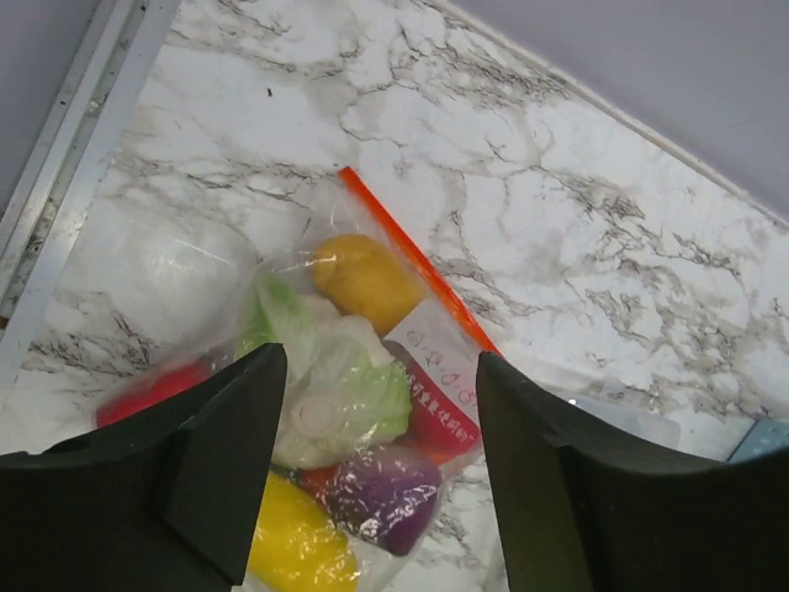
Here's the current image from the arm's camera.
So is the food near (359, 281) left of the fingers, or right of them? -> Left.
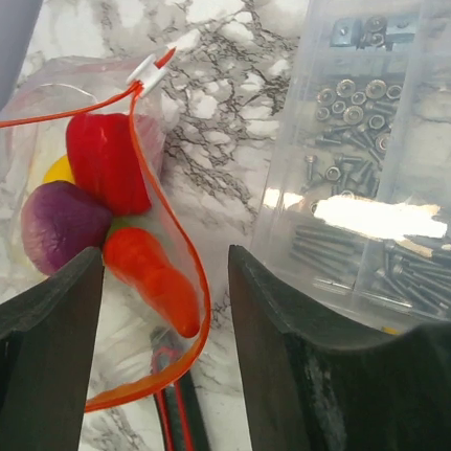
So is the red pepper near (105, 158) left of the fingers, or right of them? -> Left.
